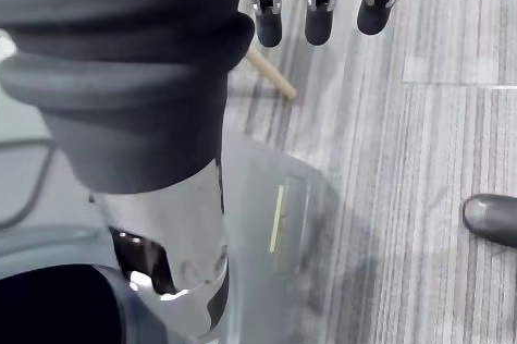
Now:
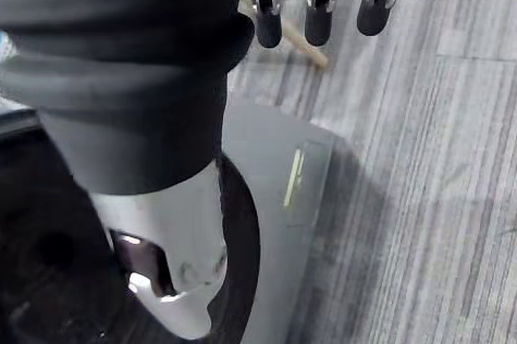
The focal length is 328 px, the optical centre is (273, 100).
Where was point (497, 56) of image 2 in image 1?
[459, 80]
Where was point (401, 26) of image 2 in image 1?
[366, 55]
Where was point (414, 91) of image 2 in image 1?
[386, 119]
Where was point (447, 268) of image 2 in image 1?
[443, 300]
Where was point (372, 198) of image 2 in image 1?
[357, 233]
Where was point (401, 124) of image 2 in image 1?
[377, 152]
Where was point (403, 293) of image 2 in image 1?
[401, 336]
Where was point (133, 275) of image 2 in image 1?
on the gripper
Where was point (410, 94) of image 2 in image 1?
[383, 121]
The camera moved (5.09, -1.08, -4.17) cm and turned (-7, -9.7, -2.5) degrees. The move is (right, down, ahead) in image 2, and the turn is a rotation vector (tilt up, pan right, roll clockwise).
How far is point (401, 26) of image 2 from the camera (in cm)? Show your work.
Match in image 1: (366, 55)
Lens distortion: small
Without the rotation = (366, 55) rotated by (7, 9.7, 2.5) degrees = (436, 14)
Parallax in x = 436 - 401 = 35 px
Pixels from centre = 436 - 273 = 163 px
Depth = (focal length * move right - pixels from centre * move ahead) / parallax = (328 * 5.09 - 163 * (-4.17)) / 35 = (1669.52 - (-679.71)) / 35 = 2349.23 / 35 = 67.1 cm
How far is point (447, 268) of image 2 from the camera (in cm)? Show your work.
Match in image 1: (443, 300)
Lens distortion: small
Without the rotation = (443, 300) rotated by (7, 9.7, 2.5) degrees = (497, 274)
Parallax in x = 497 - 447 = 50 px
Pixels from centre = 497 - 273 = 224 px
Depth = (focal length * move right - pixels from centre * move ahead) / parallax = (328 * 5.09 - 224 * (-4.17)) / 50 = (1669.52 - (-934.08)) / 50 = 2603.6 / 50 = 52.1 cm
